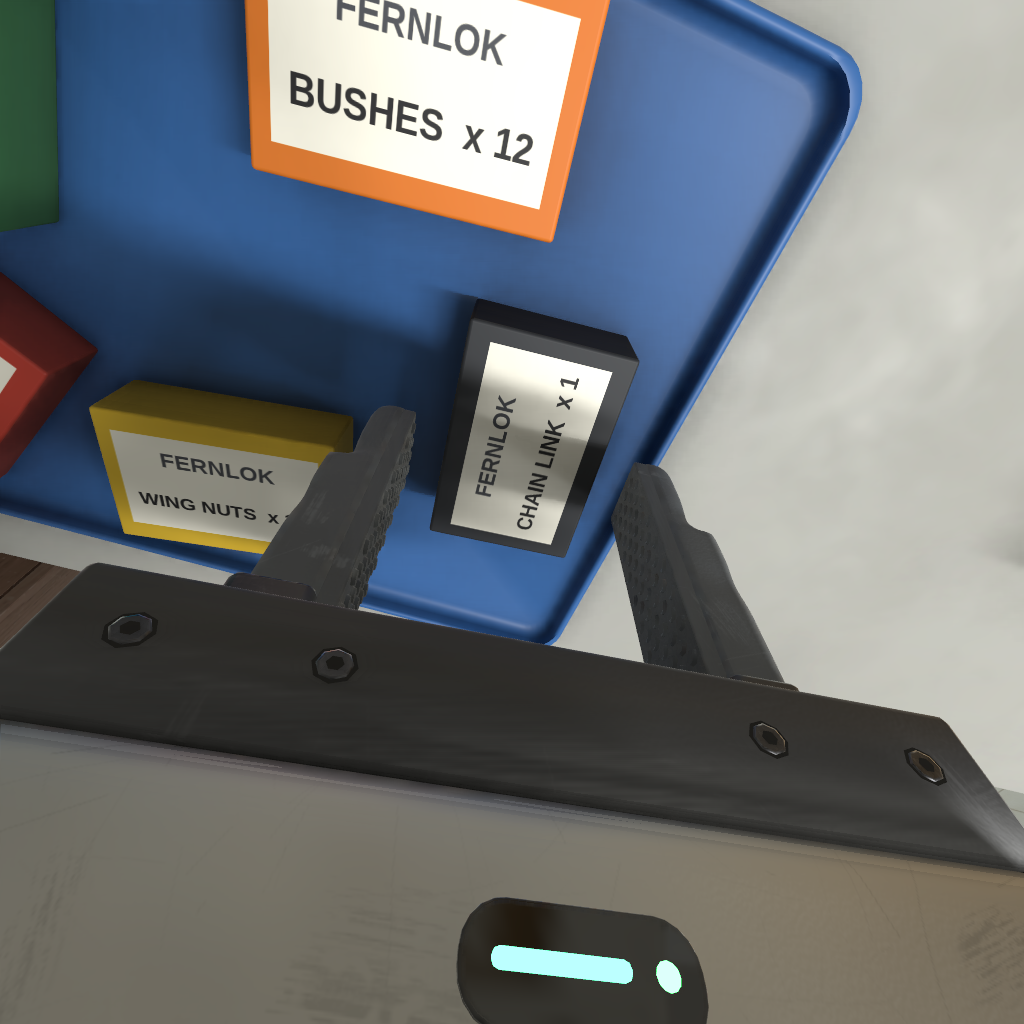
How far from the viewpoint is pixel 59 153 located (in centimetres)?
13.7

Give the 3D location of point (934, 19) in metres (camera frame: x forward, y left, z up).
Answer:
(0.122, -0.094, 0.110)

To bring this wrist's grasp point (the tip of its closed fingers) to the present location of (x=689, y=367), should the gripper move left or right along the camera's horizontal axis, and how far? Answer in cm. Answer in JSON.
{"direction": "right", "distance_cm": 5.1}

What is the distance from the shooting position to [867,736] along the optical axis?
0.07 m

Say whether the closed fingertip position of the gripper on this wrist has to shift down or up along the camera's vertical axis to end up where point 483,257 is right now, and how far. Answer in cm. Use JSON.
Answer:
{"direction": "up", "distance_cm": 5.7}

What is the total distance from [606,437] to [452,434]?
4.3 cm

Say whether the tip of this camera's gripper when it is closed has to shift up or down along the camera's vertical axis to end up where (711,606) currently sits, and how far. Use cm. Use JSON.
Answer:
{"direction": "down", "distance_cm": 3.0}

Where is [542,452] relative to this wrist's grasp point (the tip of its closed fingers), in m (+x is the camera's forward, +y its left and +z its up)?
(0.004, -0.007, 0.005)

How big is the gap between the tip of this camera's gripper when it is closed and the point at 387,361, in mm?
53

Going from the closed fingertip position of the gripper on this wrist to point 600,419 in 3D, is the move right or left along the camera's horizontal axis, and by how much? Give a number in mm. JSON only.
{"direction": "right", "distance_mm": 22}

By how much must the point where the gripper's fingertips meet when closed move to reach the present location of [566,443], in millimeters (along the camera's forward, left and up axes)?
(2, -13, 7)

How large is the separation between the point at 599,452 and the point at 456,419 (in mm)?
42

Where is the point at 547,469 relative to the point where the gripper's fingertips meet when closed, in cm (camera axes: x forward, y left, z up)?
(0.7, -0.8, 0.0)

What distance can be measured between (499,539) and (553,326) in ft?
0.22

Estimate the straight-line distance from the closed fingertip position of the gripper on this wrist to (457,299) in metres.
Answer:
0.05

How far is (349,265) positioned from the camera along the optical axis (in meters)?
0.15

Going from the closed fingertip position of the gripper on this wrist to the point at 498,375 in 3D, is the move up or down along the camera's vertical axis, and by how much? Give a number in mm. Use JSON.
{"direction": "up", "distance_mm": 24}

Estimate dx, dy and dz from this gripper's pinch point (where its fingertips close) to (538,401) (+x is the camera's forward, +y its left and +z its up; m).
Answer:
(-0.005, -0.005, 0.017)

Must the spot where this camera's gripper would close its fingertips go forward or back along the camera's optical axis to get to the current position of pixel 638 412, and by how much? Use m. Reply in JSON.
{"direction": "forward", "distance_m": 0.020}

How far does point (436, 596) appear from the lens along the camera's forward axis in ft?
0.72
